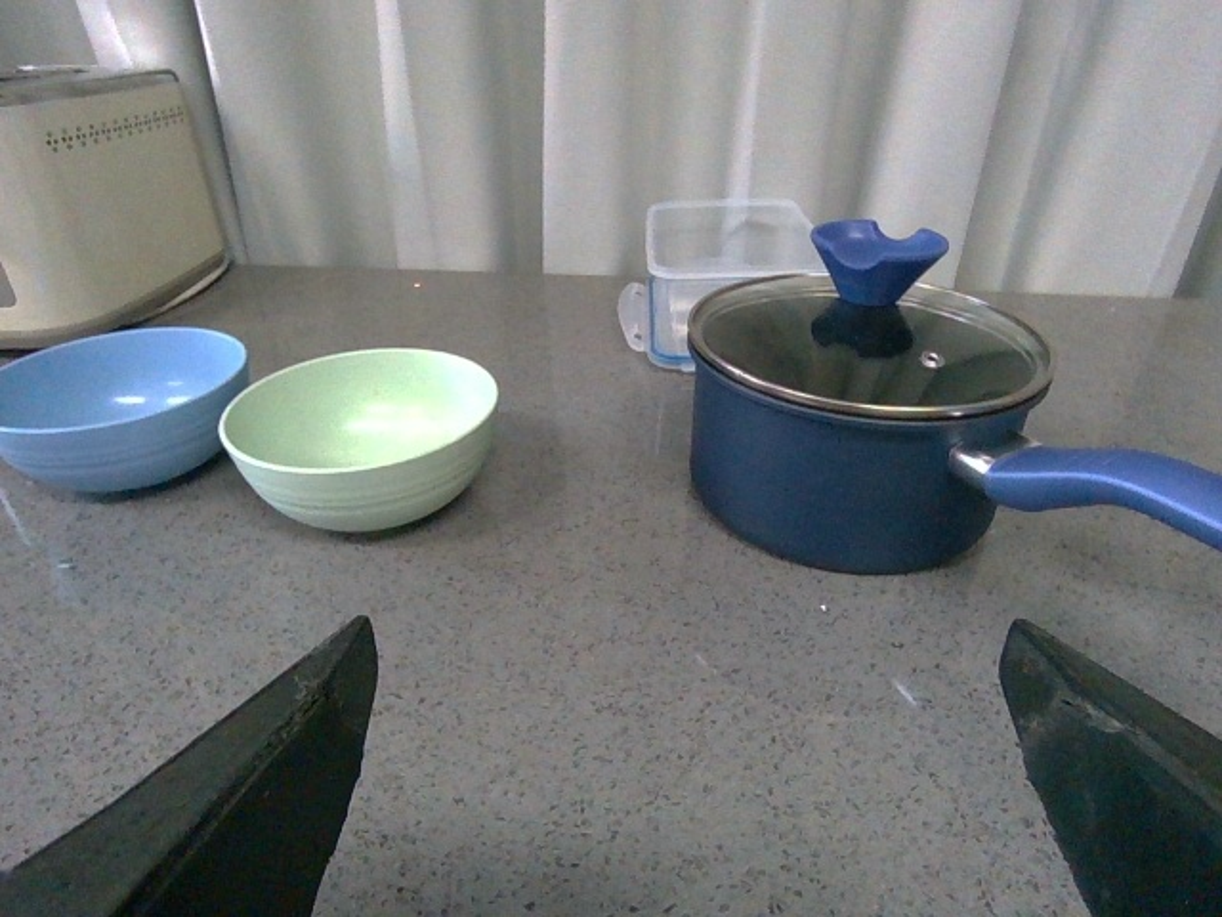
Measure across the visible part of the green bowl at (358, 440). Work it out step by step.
Physical size ≈ 12.8 cm
Edges: (222, 440), (491, 440)
Size in the image = 491 − 222 = 269 px
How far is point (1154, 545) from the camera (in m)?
0.381
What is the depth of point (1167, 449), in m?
0.470
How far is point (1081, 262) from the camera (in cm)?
71.6
